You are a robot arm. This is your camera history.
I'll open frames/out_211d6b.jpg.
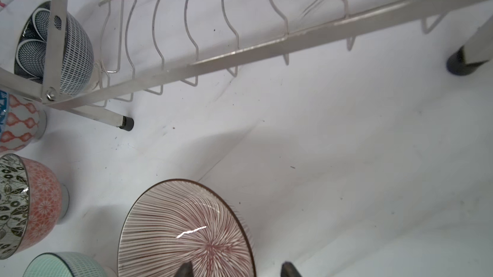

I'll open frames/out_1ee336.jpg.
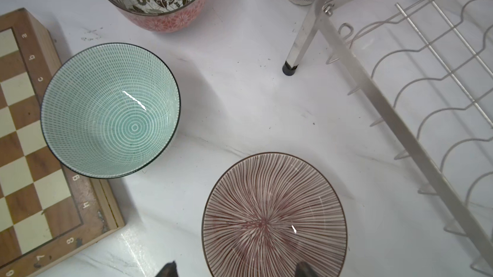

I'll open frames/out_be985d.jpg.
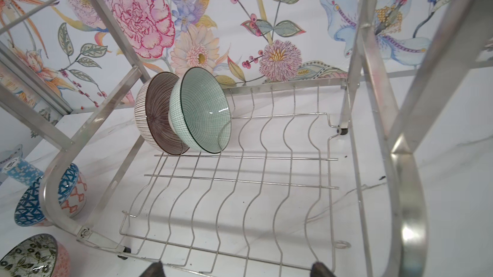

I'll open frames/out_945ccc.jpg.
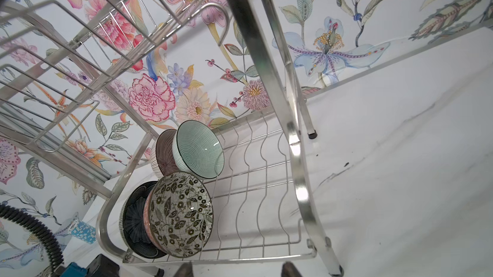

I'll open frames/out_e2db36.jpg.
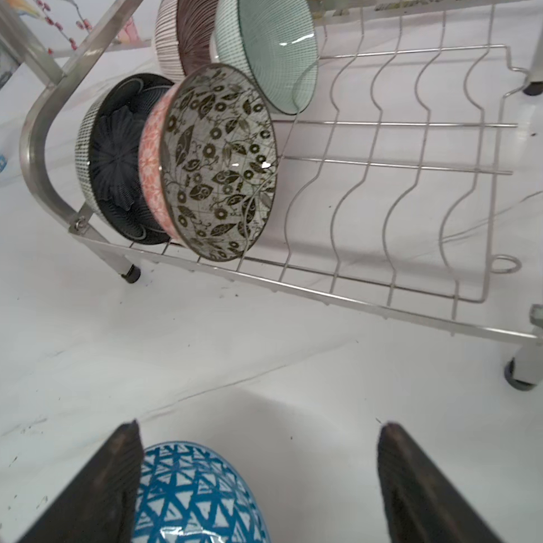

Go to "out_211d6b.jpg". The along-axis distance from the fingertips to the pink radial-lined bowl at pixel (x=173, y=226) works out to 7 centimetres.
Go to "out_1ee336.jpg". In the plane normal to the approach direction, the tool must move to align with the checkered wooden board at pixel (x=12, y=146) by 20 centimetres left and 1 centimetre up.
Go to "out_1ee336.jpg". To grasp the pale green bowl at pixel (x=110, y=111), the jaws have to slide left.
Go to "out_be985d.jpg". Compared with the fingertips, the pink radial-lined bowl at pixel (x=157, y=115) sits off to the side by 10 centimetres left.
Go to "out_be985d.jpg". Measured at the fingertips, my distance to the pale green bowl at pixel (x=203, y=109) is 26 centimetres.
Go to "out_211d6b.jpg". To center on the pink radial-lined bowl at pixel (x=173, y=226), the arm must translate left.
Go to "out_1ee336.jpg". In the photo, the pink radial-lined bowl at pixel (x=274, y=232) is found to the right of the gripper.
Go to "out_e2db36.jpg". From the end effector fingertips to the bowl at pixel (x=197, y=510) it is 10 centimetres.
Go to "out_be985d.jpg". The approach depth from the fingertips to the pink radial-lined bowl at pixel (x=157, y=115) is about 21 centimetres.
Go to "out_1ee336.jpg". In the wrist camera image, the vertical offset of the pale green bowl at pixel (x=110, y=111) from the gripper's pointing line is 4 centimetres up.
